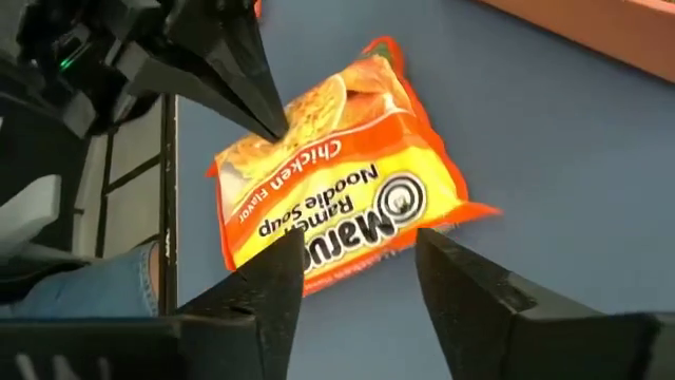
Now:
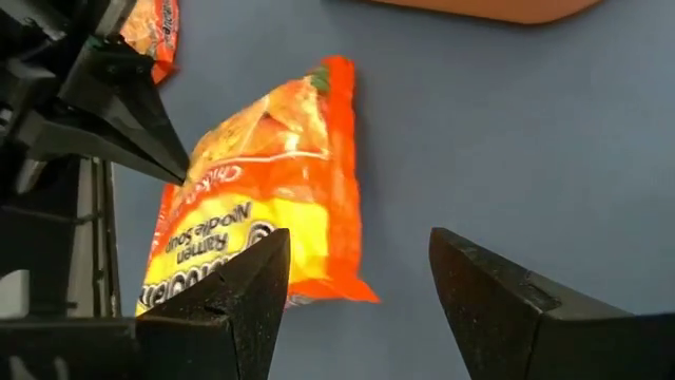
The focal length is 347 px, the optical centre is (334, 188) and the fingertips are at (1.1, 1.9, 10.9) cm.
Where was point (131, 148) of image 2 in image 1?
[228, 95]
